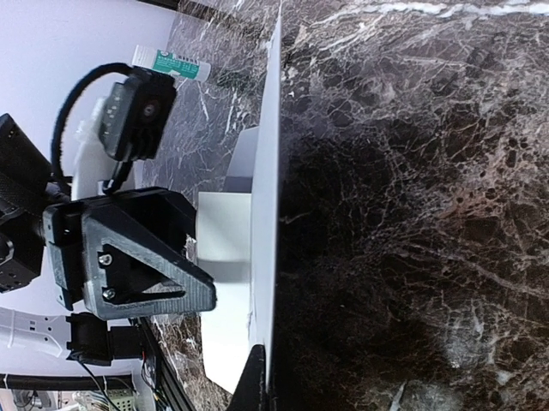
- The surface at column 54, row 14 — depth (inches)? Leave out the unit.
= 18.5
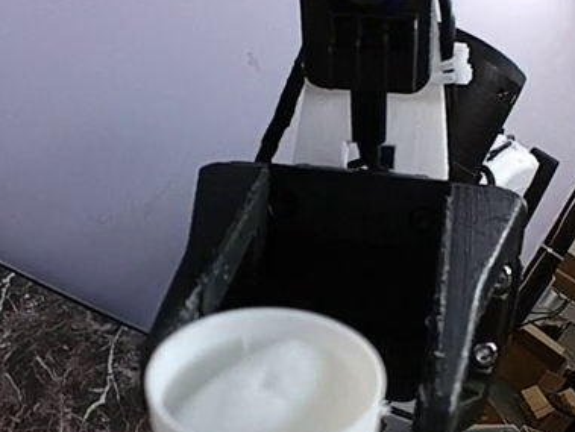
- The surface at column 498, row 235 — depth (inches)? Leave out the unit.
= 4.5
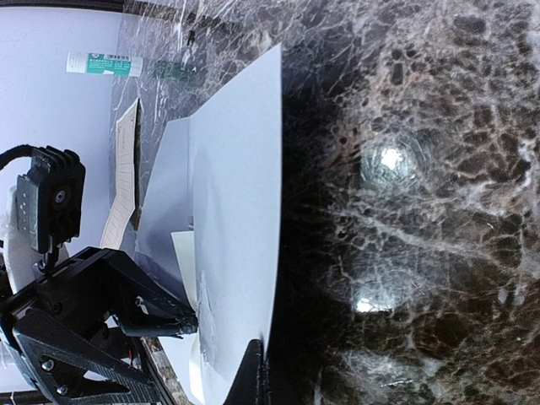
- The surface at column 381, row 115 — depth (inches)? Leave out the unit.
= 2.6
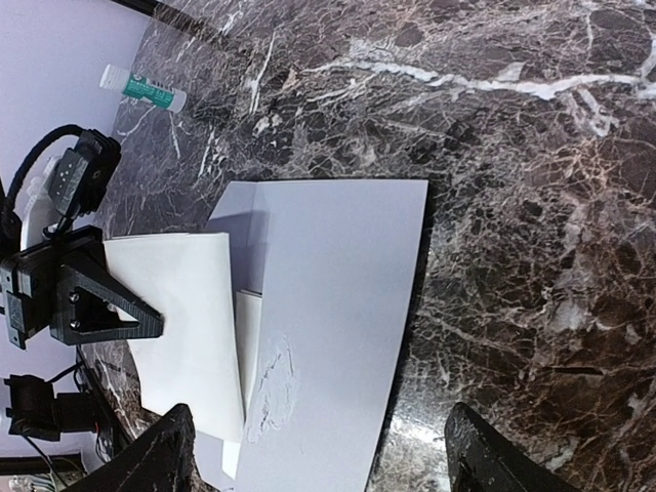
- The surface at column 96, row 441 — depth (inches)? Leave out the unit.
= 14.9
